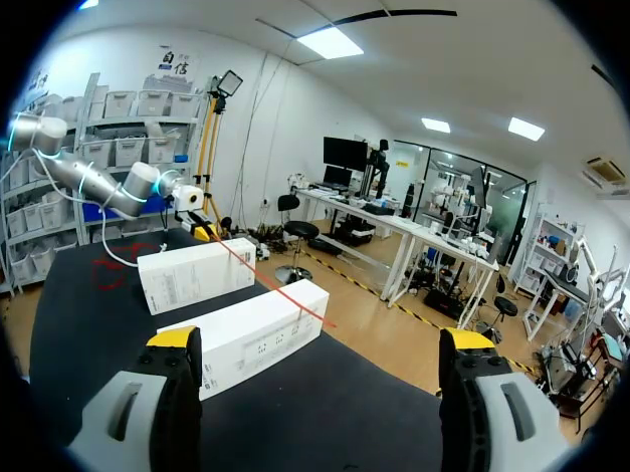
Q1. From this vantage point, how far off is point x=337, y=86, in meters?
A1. 3.20m

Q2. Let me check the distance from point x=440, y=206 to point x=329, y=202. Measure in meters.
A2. 2.08m

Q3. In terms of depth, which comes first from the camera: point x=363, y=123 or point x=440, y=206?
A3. point x=440, y=206

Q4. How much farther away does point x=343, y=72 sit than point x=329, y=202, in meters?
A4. 0.39m

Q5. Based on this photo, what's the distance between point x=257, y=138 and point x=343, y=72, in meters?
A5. 1.72m

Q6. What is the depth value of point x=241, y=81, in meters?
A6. 1.54m

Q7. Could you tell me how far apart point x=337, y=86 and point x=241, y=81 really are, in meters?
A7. 2.37m

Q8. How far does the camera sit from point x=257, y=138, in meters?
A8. 2.58m

